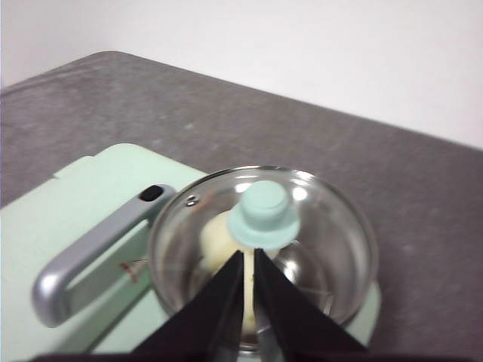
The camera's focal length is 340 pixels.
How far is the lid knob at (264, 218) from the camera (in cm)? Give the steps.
Physical size ≈ 4.2 cm
Edge pixels: (241, 196), (289, 243)
Size in pixels = √((289 − 241)² + (243 − 196)²) = 67 px
Distance from the camera = focal length × physical size ÷ size in pixels = 340 × 4.2 ÷ 67 = 21.3 cm
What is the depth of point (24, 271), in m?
0.281
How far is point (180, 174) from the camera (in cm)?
38.3
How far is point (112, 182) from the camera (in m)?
0.373
